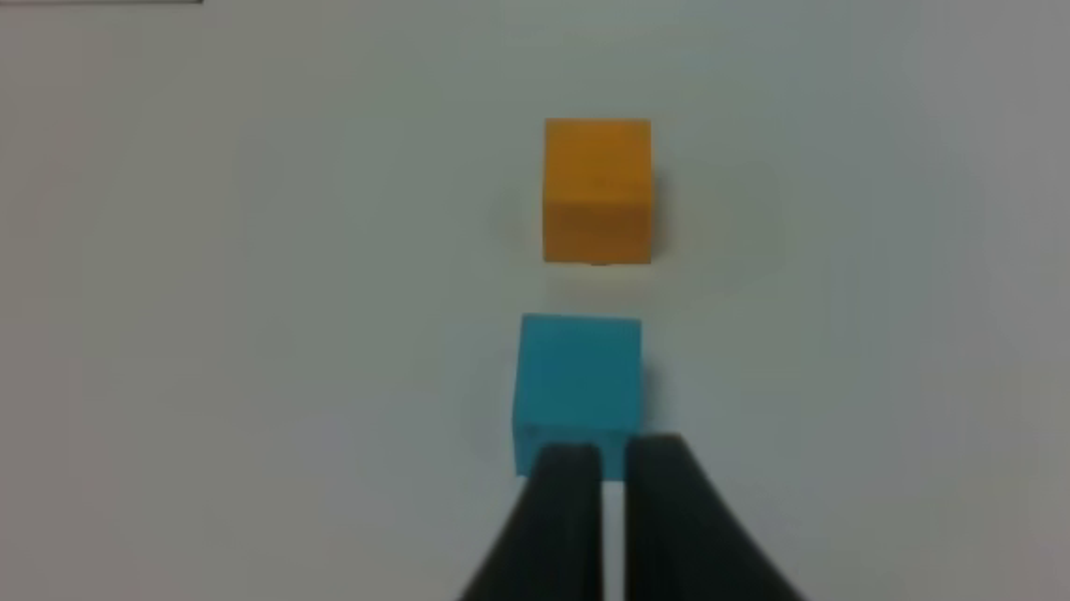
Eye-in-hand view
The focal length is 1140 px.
In reality, the orange block at column 595, row 160 is 3.9 centimetres wide.
The longest measurement of the orange block at column 595, row 160 is around 5.5 centimetres.
From where the picture was taken, the orange block at column 595, row 160 is about 42.5 centimetres away.
